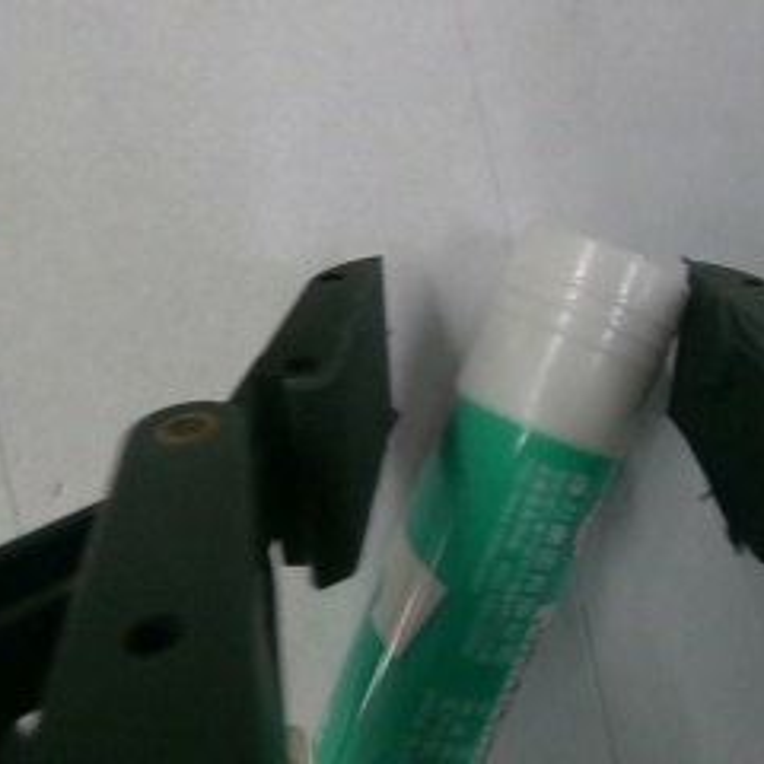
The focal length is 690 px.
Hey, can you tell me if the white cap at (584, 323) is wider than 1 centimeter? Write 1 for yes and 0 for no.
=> 1
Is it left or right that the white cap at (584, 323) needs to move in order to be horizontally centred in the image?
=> left
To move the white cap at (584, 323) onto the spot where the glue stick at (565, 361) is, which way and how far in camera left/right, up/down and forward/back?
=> left by 0.3 centimeters; down by 0.5 centimeters; back by 0.0 centimeters
